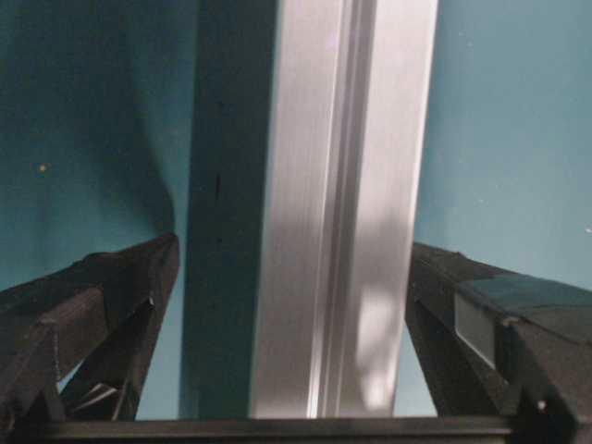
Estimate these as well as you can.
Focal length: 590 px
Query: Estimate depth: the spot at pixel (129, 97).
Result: Approximately 6.5 in
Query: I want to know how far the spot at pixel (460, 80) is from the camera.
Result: Approximately 6.9 in
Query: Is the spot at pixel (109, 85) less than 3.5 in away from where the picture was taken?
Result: No
